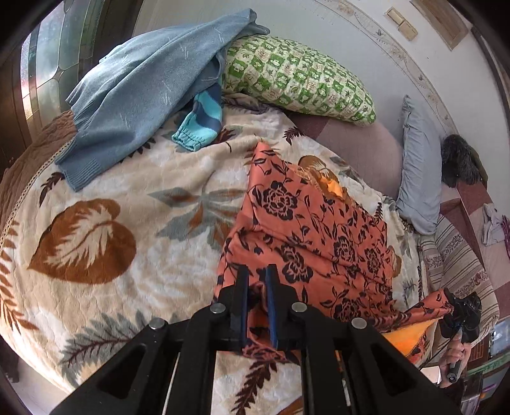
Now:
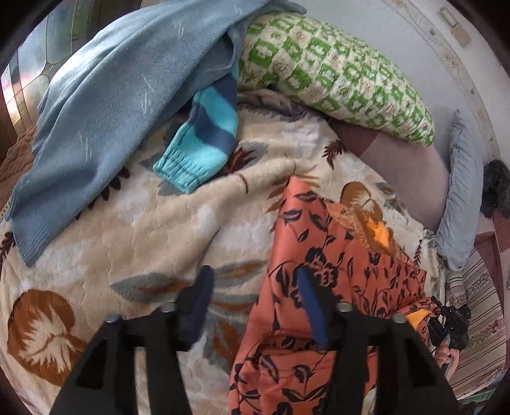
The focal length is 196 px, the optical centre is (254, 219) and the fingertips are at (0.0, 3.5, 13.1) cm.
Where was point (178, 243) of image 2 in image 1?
[190, 174]
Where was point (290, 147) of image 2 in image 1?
[258, 129]
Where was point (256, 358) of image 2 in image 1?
[243, 236]
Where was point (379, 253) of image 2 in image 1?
[333, 199]
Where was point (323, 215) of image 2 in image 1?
[281, 165]
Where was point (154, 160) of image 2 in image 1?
[171, 134]
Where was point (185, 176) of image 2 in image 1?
[192, 142]
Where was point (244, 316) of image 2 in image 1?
[233, 219]
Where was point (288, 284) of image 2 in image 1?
[261, 199]
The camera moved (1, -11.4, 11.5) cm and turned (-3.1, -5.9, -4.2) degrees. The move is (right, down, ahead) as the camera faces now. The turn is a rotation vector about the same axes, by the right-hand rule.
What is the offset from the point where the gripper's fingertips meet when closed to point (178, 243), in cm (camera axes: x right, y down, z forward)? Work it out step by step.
Match in image 1: (190, 174)
Lens distortion: small
Without the rotation = (190, 174) rotated by (3.1, 5.9, 4.2) degrees = (215, 160)
Disparity in y = 160 - 243 = -83 px
Pixels from centre = 160 - 219 = -59 px
Depth = (focal length * move down - pixels from centre * move ahead) / disparity = (196 * (-11.4) - (-59) * 11.5) / (-83) = (-2234.4 - (-678.5)) / (-83) = -1555.9 / (-83) = 18.7 cm
Right of the camera: about -7.7 cm
Down from the camera: about 2.4 cm
From the fingertips = (right, down, depth) - fingertips = (-7.7, 2.4, 18.7) - (0.0, 3.5, 13.1) = (-7.7, -1.1, 5.6) cm
Is that point where the fingertips would close? no
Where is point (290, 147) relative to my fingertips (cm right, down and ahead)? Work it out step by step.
Match in image 1: (258, 129)
Lens distortion: too large to triangulate
Estimated depth: about 29.8 cm
Right of the camera: about 5.9 cm
Down from the camera: about -11.6 cm
From the fingertips = (right, down, depth) - fingertips = (5.9, -11.6, 29.8) - (0.0, 3.5, 13.1) = (5.9, -15.1, 16.7) cm
Is that point where the fingertips would close? no
